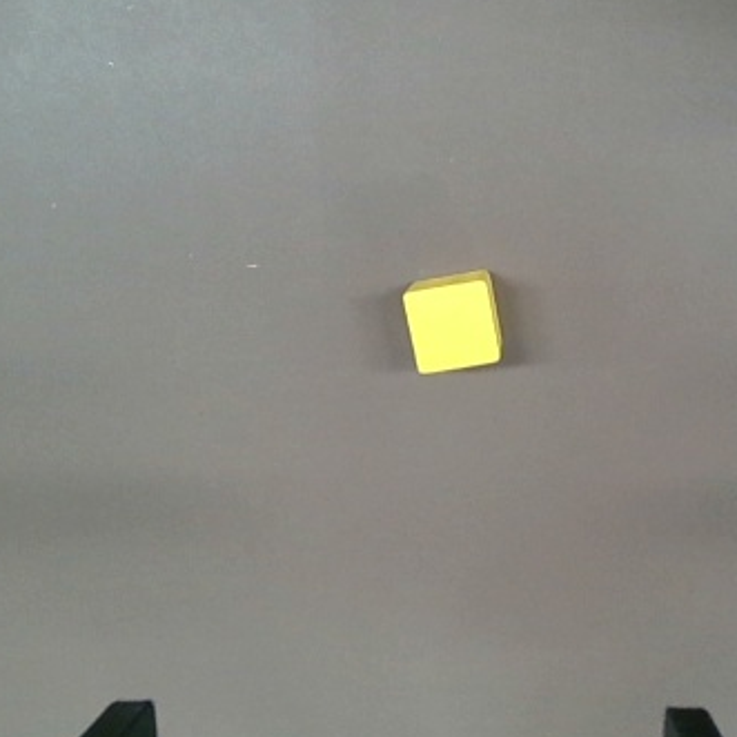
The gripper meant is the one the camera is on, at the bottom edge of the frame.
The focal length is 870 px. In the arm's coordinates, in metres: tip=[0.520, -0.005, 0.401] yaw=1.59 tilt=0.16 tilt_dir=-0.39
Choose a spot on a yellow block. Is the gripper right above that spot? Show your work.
Yellow block: at (453, 317)
Going straight down, the gripper lands at: (489, 358)
Gap right in the picture ≈ -0.021 m
Gap up in the picture ≈ 0.024 m
Picture right, in the arm's axes = (cos(yaw), sin(yaw)) = (cos(1.59), sin(1.59)) = (-0.019, 1.000)
Picture up, in the arm's axes = (-sin(yaw), cos(yaw)) = (-1.000, -0.019)
Move = gap right × picture right + gap up × picture up = -0.021 × (-0.019, 1.000) + 0.024 × (-1.000, -0.019) = (-0.024, -0.021) m
Goal = tip + move = (0.520, -0.005) + (-0.024, -0.021) = (0.496, -0.026) m
Distance to move = √((-0.024)² + (-0.021)²) = 0.032 m
Lined up (within 0.02 m)? 0.032 ≥ 0.02, so no
